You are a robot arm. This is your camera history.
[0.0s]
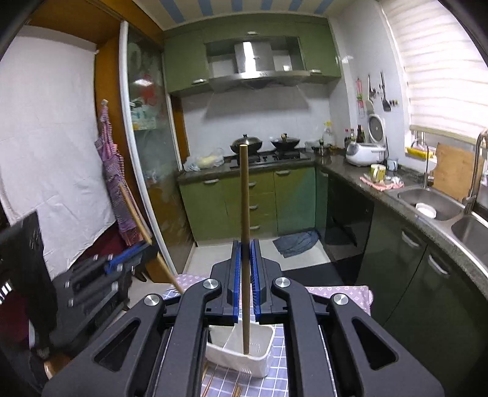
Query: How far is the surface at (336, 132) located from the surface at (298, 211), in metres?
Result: 1.04 m
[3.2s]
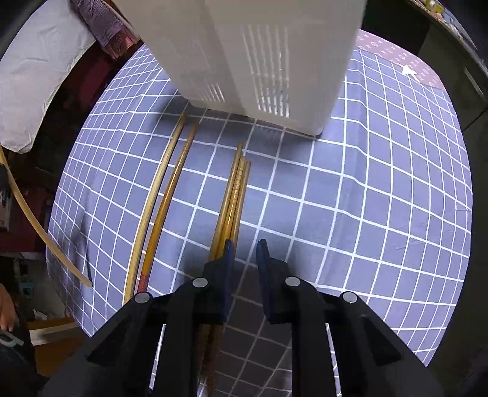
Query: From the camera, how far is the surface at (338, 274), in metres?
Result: 0.12 m
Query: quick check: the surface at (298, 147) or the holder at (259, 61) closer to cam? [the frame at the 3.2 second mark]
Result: The holder at (259, 61)
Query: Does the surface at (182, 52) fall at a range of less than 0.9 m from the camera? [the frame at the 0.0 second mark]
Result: No
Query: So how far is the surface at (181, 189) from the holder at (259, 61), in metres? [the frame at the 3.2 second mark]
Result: 0.12 m
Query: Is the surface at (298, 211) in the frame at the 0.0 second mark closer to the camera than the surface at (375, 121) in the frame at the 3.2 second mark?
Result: No
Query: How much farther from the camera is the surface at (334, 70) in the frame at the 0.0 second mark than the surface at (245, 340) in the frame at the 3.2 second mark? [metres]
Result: 1.28 m
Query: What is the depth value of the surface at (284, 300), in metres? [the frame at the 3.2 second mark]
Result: 0.07 m
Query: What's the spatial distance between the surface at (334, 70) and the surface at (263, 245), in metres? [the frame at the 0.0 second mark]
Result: 1.99 m
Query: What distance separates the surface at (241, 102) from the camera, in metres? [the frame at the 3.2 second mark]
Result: 0.14 m
